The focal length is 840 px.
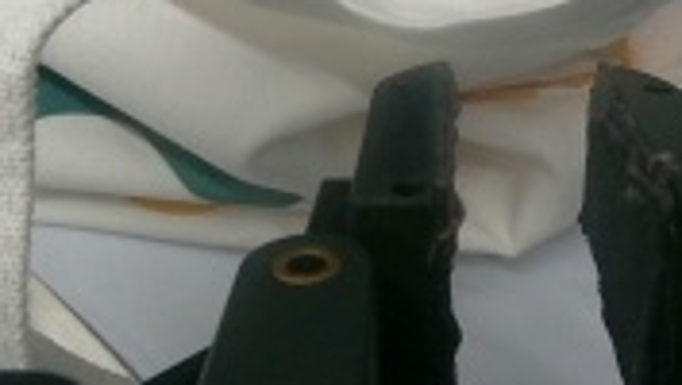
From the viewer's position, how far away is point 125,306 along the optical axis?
216 millimetres

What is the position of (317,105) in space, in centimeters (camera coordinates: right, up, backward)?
(-0.4, 1.7, -16.3)

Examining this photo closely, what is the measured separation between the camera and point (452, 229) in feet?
0.27

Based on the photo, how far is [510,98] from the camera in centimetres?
19.4

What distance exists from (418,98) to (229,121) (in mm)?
73

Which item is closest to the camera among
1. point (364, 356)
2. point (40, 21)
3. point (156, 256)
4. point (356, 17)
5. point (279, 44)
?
point (364, 356)

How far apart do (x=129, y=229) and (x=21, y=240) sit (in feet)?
0.44

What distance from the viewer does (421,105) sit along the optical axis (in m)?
0.10

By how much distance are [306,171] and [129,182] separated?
0.165ft

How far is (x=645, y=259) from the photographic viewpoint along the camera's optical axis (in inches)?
3.20

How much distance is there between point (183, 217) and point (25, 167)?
127 mm

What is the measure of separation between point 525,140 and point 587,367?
2.24 inches

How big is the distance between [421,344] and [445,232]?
1.1 centimetres

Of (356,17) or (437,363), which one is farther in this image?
(356,17)

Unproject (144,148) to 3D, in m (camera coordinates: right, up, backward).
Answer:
(-0.045, 0.011, -0.203)

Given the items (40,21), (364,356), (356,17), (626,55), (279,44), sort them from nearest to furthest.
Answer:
1. (364,356)
2. (40,21)
3. (356,17)
4. (279,44)
5. (626,55)

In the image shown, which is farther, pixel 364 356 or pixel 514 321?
pixel 514 321

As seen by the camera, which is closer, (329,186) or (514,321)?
(329,186)

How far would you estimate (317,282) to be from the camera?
7.3 centimetres

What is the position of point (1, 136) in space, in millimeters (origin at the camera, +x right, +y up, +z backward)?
(-34, 6, -89)

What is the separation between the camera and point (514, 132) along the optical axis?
0.19m

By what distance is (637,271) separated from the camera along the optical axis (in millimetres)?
84

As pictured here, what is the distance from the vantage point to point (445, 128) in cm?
9.2
